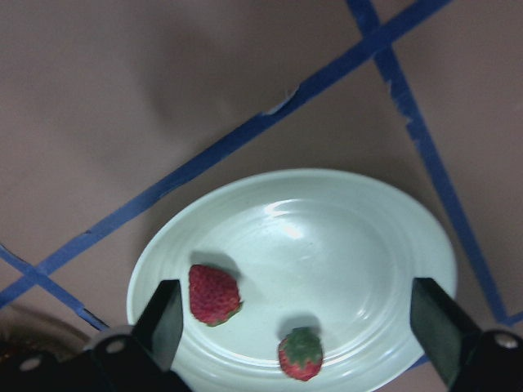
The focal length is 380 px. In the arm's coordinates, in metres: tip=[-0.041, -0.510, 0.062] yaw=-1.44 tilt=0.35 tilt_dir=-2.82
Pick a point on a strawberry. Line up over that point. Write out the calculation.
Strawberry: pixel (215, 302)
Spot straight below the gripper: (282, 205)
Error right in the picture: about -0.040 m
Error up in the picture: about -0.051 m
Picture right, in the arm's axes = (cos(yaw), sin(yaw)) = (cos(-1.44), sin(-1.44)) = (0.130, -0.991)
Picture up, in the arm's axes = (-sin(yaw), cos(yaw)) = (0.991, 0.130)
Move = error right * picture right + error up * picture up = -0.040 * (0.130, -0.991) + (-0.051) * (0.991, 0.130) = (-0.056, 0.033) m
Goal = tip + move = (-0.041, -0.510) + (-0.056, 0.033) = (-0.097, -0.477) m
Distance to move = sqrt((-0.056)^2 + 0.033^2) = 0.065 m
Lined up before the move (within 0.02 m)? 0.065 >= 0.02, so no
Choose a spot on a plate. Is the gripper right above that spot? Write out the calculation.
Plate: pixel (324, 248)
Spot straight below the gripper: (282, 205)
Error right in the picture: about 0.027 m
Error up in the picture: about -0.035 m
Picture right, in the arm's axes = (cos(yaw), sin(yaw)) = (cos(-1.44), sin(-1.44)) = (0.130, -0.991)
Picture up, in the arm's axes = (-sin(yaw), cos(yaw)) = (0.991, 0.130)
Move = error right * picture right + error up * picture up = 0.027 * (0.130, -0.991) + (-0.035) * (0.991, 0.130) = (-0.031, -0.031) m
Goal = tip + move = (-0.041, -0.510) + (-0.031, -0.031) = (-0.072, -0.541) m
Distance to move = sqrt((-0.031)^2 + (-0.031)^2) = 0.044 m
Lined up (within 0.02 m)? 0.044 >= 0.02, so no
